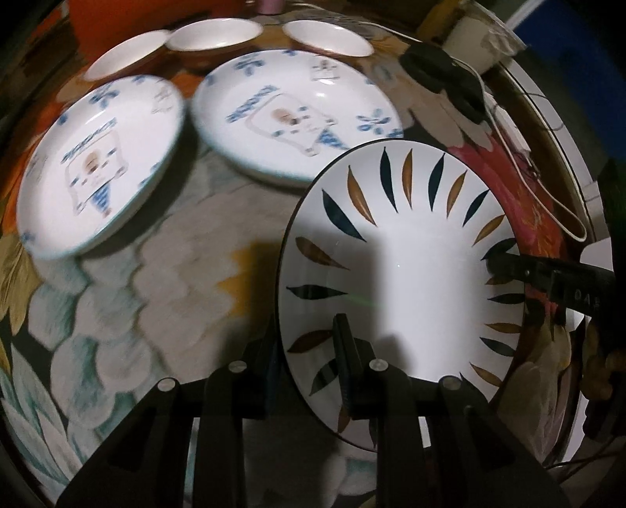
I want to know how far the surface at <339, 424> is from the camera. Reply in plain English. Looks like 9.8 cm.
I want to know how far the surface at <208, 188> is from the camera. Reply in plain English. Looks like 17.3 cm.
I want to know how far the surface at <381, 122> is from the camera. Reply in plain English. Looks like 21.0 cm.
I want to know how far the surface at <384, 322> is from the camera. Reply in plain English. Looks like 14.1 cm.
